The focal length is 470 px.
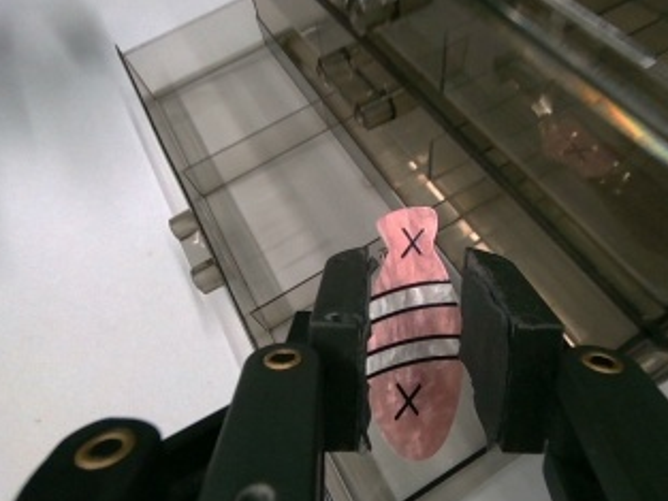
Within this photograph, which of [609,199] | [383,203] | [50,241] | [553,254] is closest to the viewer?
[609,199]

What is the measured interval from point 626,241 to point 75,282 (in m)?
0.195

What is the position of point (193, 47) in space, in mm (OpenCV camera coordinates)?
(-68, -98, 229)

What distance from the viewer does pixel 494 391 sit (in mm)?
71

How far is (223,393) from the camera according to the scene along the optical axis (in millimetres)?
162

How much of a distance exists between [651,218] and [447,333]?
4.0cm

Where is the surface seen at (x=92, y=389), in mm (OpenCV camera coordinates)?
(-85, 49, 171)

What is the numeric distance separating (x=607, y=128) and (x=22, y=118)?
278 mm

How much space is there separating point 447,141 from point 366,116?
0.031 meters

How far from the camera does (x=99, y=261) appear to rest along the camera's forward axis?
19.8 centimetres

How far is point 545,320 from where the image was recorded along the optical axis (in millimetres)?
65

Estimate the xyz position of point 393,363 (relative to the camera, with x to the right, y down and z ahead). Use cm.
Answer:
(1.1, 2.1, 8.6)

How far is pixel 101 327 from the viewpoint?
0.183 meters

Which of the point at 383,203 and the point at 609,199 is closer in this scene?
the point at 609,199

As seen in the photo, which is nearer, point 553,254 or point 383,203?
point 553,254

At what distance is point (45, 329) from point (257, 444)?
17.0 cm

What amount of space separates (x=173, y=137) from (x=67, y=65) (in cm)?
10.6

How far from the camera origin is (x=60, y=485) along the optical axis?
2.02 inches

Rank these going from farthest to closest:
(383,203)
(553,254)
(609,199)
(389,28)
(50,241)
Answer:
1. (50,241)
2. (383,203)
3. (389,28)
4. (553,254)
5. (609,199)

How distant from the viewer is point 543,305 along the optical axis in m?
0.069

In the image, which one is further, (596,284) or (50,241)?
(50,241)

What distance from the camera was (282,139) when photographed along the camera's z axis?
8.41 inches

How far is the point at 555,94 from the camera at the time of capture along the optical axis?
0.081 m
